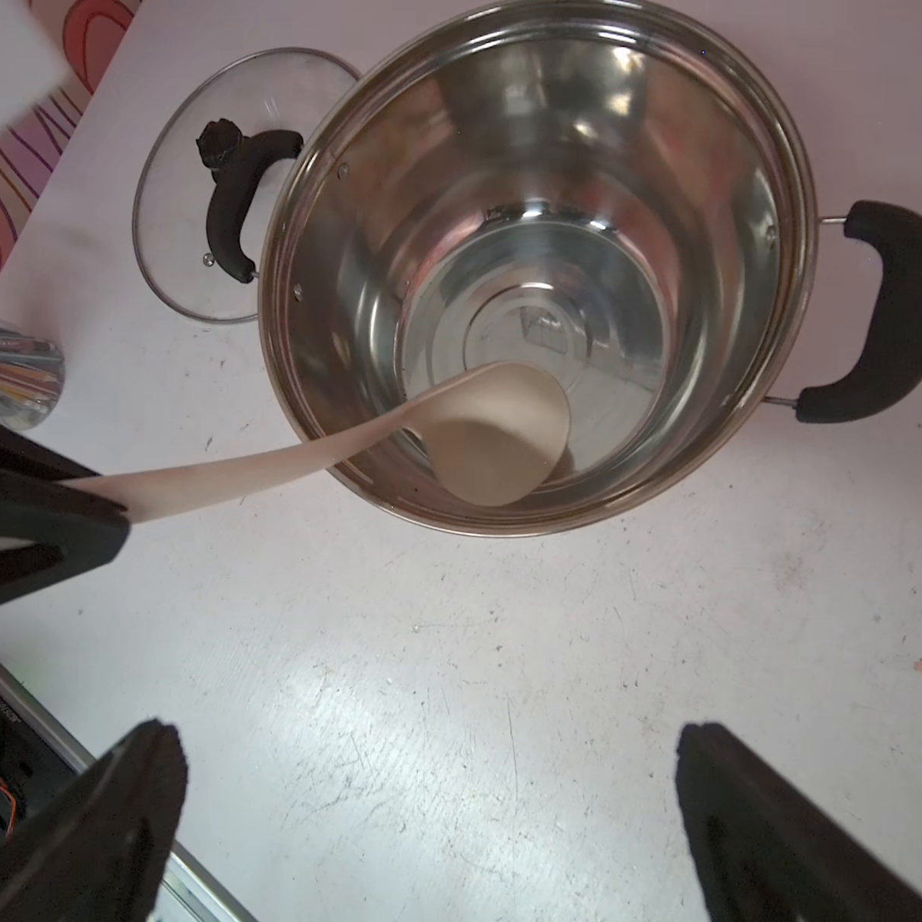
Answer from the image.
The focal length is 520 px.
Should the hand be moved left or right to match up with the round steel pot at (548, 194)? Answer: right
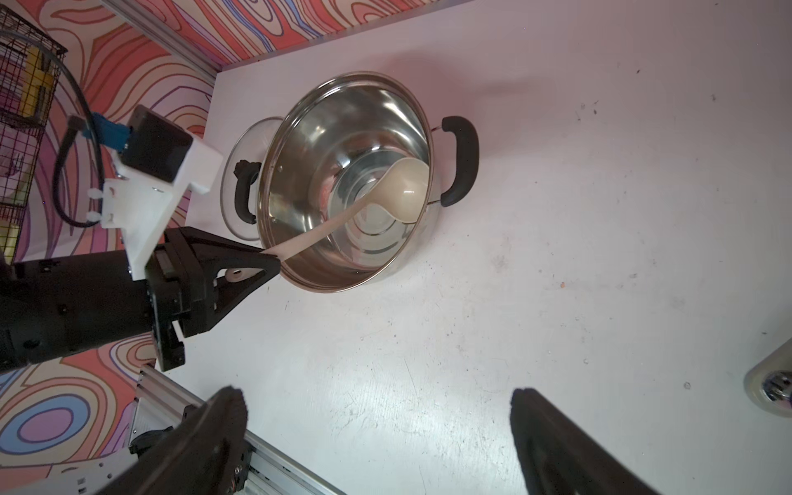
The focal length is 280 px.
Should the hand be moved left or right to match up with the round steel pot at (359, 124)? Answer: left
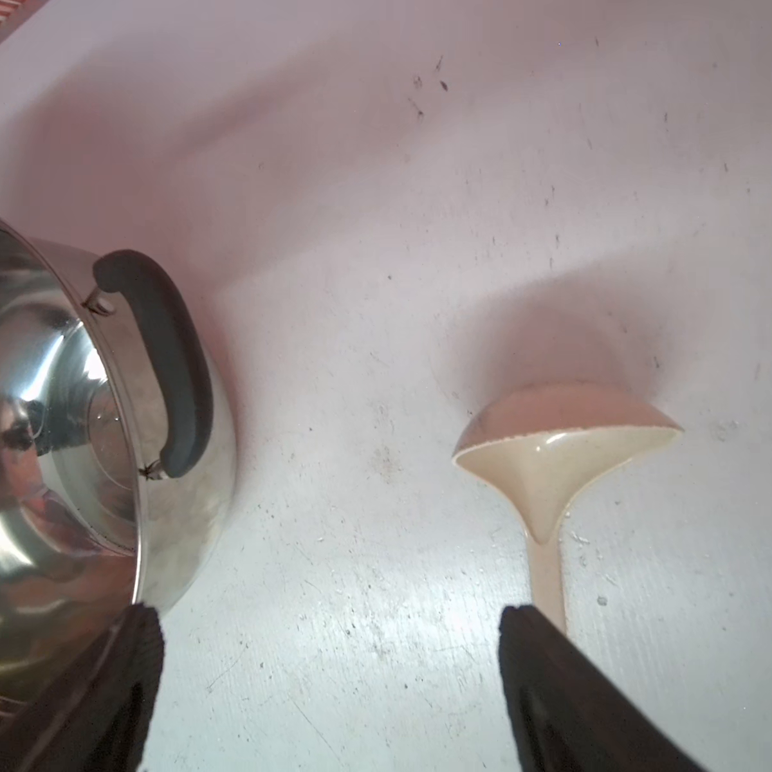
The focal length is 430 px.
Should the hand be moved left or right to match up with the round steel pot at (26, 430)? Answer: left
